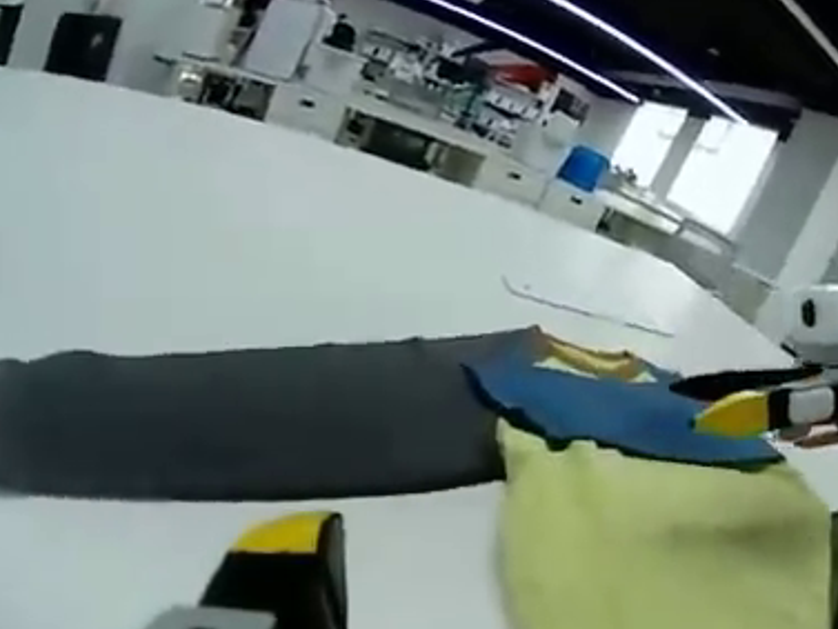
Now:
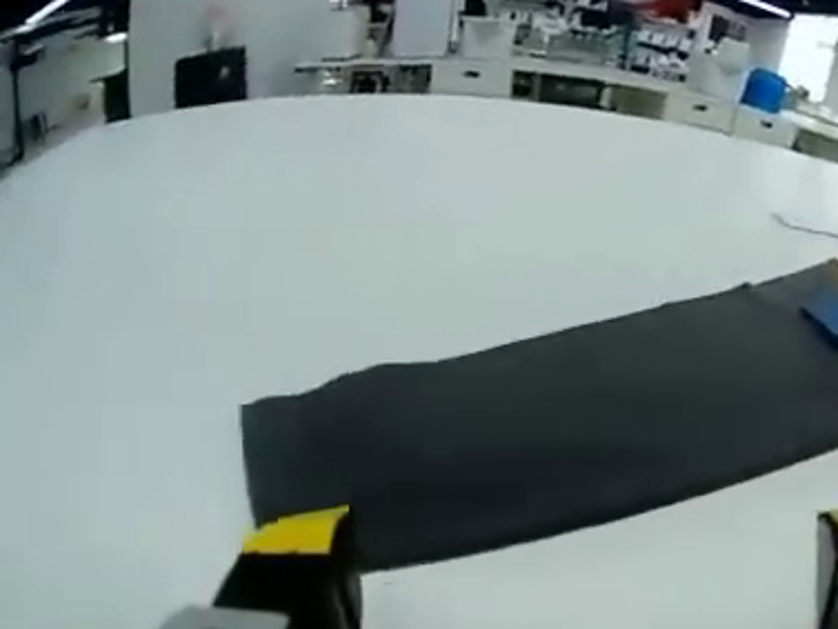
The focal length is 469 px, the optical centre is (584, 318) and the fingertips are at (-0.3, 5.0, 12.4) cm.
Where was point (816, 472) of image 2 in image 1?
[422, 507]
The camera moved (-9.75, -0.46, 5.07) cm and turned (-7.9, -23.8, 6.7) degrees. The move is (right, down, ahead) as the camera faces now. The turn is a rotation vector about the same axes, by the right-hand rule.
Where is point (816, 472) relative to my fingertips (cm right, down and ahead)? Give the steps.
In image 1: (422, 507)
Lens distortion: too large to triangulate
Depth ≈ 19.6 cm
Right of the camera ≈ 11.2 cm
Down from the camera ≈ 7.4 cm
From the fingertips = (right, down, depth) - fingertips = (11.2, 7.4, 19.6) - (-0.3, 5.0, 12.4) = (11.5, 2.4, 7.2) cm
Between the fingers? no
